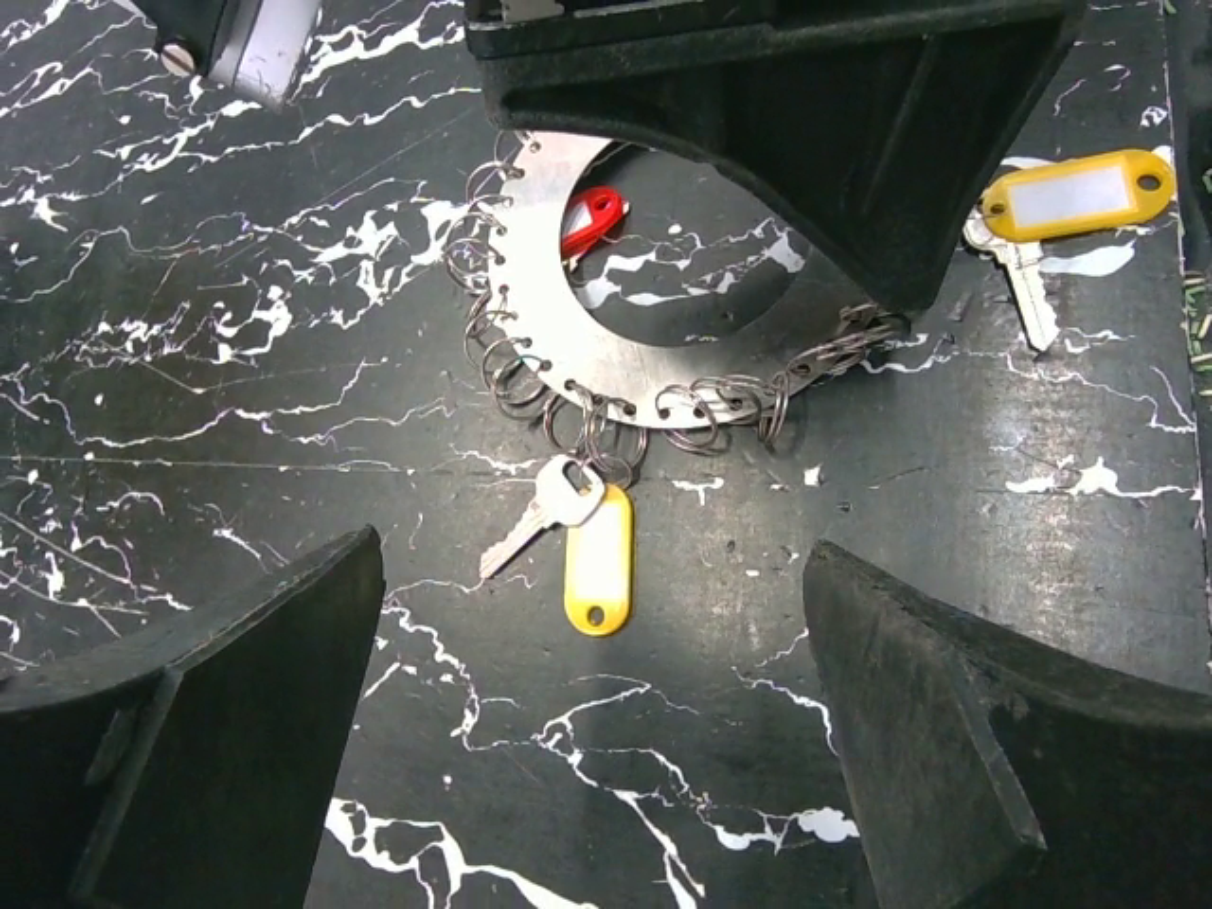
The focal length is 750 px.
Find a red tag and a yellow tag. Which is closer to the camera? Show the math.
Red tag: at (593, 218), depth ≈ 26.4 cm
Yellow tag: at (1072, 196), depth ≈ 21.2 cm
Depths: 21.2 < 26.4
Closer: yellow tag
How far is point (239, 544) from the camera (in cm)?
29.1
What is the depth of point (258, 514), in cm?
29.1
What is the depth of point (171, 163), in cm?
35.9
